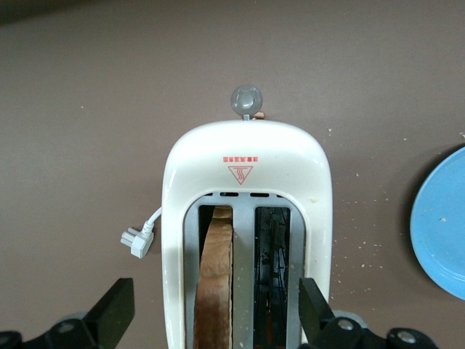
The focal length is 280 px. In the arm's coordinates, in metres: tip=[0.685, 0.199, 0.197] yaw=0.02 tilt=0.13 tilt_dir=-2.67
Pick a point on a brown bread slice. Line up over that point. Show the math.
Brown bread slice: pixel (216, 280)
Spot straight below the gripper: (217, 284)
Error right in the picture ~ 0.001 m
Error up in the picture ~ 0.005 m
Picture right, in the arm's axes = (cos(yaw), sin(yaw)) = (cos(0.02), sin(0.02)) = (1.000, 0.020)
Picture up, in the arm's axes = (-sin(yaw), cos(yaw)) = (-0.020, 1.000)
Move = error right * picture right + error up * picture up = 0.001 * (1.000, 0.020) + 0.005 * (-0.020, 1.000) = (0.001, 0.005) m
New position = tip + move = (0.685, 0.199) + (0.001, 0.005) = (0.686, 0.204) m
Distance to move = sqrt(0.001**2 + 0.005**2) = 0.005 m
Lined up before the move (within 0.02 m)? 0.005 < 0.02, so yes
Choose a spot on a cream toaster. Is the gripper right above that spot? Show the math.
Cream toaster: pixel (245, 218)
Spot straight below the gripper: (217, 284)
Error right in the picture ~ 0.014 m
Error up in the picture ~ 0.026 m
Picture right, in the arm's axes = (cos(yaw), sin(yaw)) = (cos(0.02), sin(0.02)) = (1.000, 0.020)
Picture up, in the arm's axes = (-sin(yaw), cos(yaw)) = (-0.020, 1.000)
Move = error right * picture right + error up * picture up = 0.014 * (1.000, 0.020) + 0.026 * (-0.020, 1.000) = (0.013, 0.026) m
New position = tip + move = (0.685, 0.199) + (0.013, 0.026) = (0.698, 0.225) m
Distance to move = sqrt(0.013**2 + 0.026**2) = 0.029 m
Lined up (within 0.02 m)? 0.029 >= 0.02, so no
